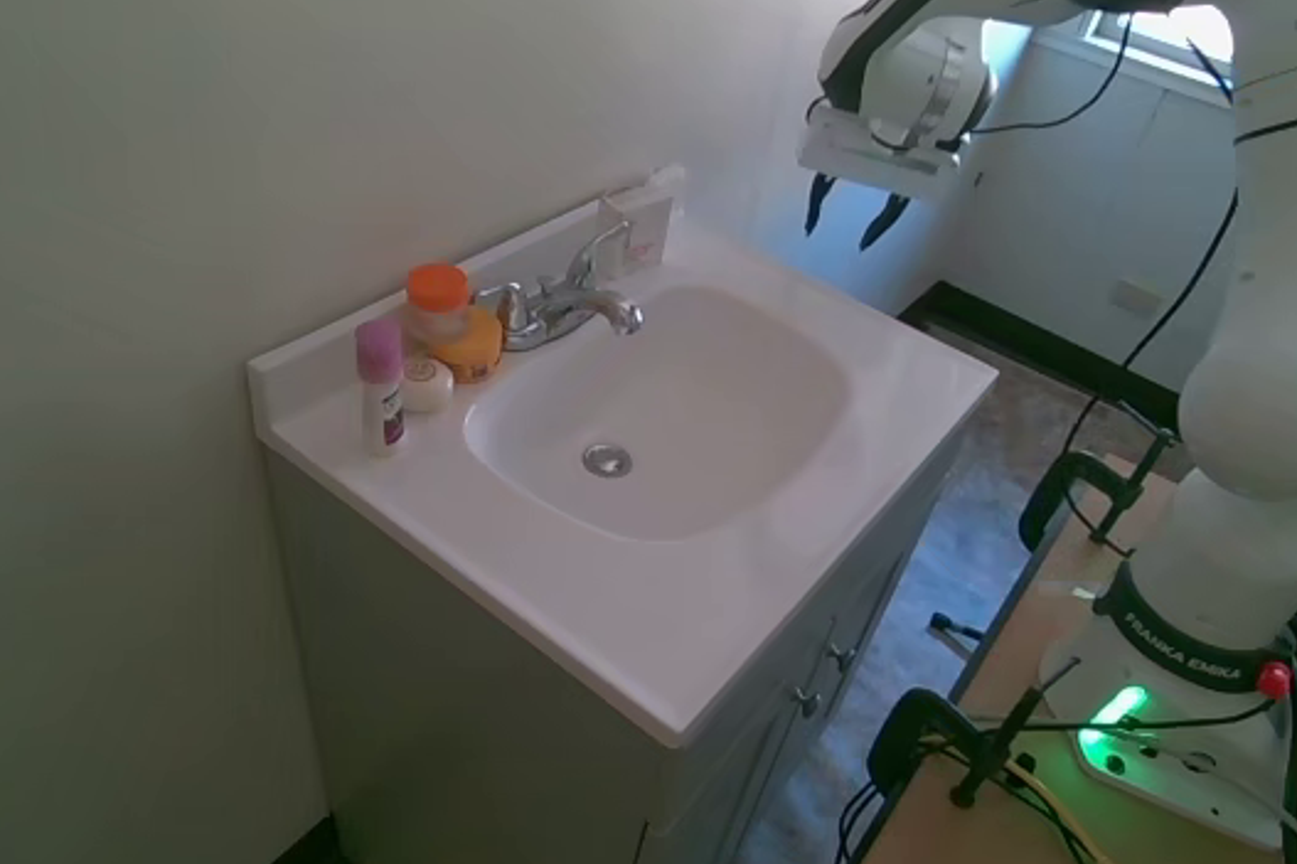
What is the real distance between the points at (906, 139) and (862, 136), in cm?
5.4
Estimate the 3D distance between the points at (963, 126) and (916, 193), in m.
0.20
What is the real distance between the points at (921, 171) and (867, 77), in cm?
24.3
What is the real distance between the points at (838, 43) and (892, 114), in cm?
9.1
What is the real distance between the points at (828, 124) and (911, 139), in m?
0.10
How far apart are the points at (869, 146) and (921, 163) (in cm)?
6.9
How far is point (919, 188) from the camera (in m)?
1.20
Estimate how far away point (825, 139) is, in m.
1.16
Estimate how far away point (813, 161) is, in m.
1.18
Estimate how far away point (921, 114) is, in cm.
100.2
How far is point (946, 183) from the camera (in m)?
1.19
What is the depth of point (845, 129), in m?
1.15
